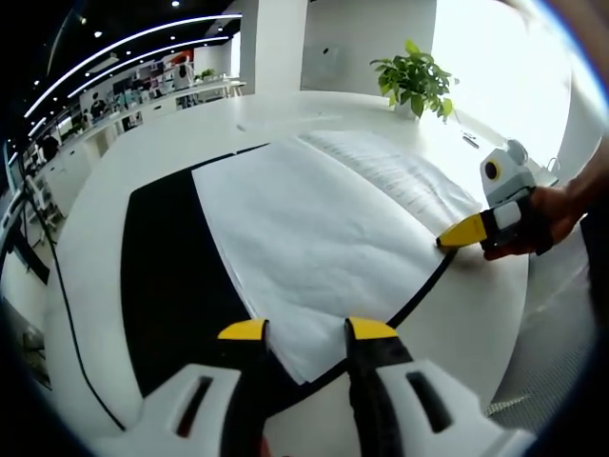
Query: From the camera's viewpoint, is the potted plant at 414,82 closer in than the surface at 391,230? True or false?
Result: False.
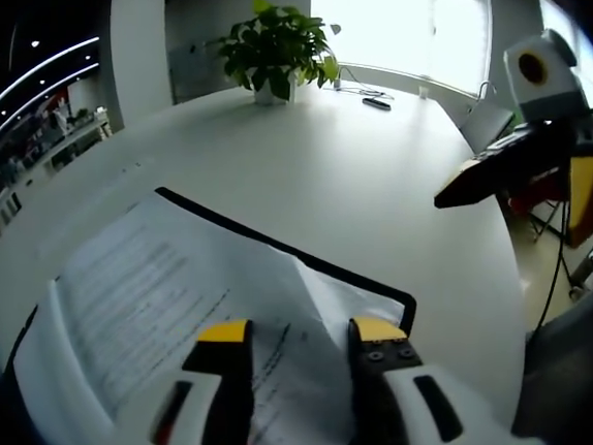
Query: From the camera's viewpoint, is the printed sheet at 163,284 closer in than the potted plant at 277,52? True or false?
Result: True.
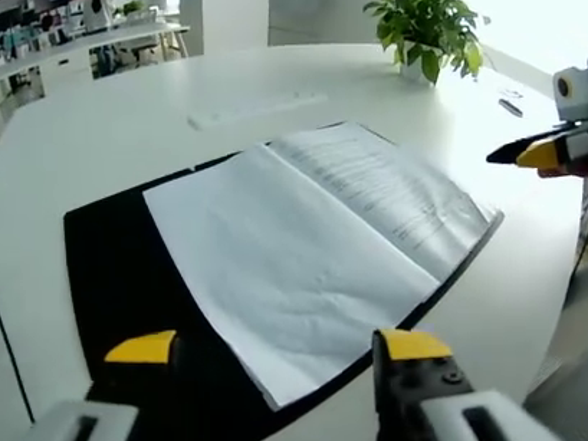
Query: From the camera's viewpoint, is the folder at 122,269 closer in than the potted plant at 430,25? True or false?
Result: True.
